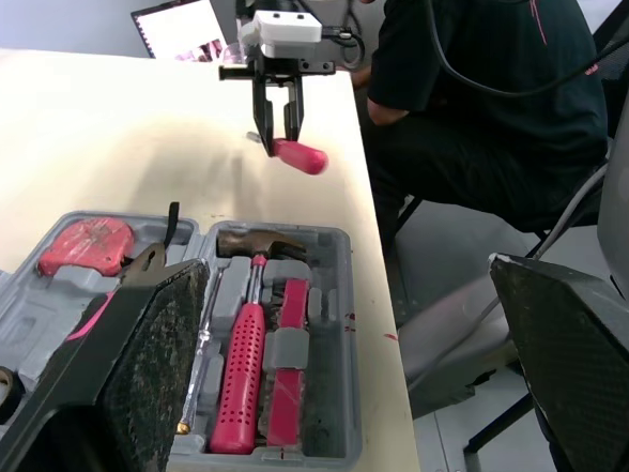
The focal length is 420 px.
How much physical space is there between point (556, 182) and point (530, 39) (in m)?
0.291

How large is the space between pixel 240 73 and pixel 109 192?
0.170 m

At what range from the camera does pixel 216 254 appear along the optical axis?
341mm

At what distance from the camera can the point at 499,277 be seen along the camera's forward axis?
0.102m

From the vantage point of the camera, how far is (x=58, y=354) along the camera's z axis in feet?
0.201

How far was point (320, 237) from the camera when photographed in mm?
350

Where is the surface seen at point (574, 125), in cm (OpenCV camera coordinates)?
(51.4, -21.8, 82.0)

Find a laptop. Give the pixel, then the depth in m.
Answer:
(186,29), 1.046 m

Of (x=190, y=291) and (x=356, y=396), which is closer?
(x=190, y=291)

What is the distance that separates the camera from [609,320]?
2.60 inches

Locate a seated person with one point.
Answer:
(473, 74)

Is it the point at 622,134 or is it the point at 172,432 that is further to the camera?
the point at 622,134

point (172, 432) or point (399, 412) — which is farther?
point (399, 412)

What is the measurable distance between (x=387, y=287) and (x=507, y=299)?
239 millimetres

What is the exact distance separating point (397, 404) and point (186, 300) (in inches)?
8.22

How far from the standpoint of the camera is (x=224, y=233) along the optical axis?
0.345 meters

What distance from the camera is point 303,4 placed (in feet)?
1.006

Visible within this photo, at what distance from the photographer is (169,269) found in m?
0.087

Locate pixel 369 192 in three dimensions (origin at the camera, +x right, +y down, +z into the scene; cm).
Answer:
(5.8, -4.6, 44.1)
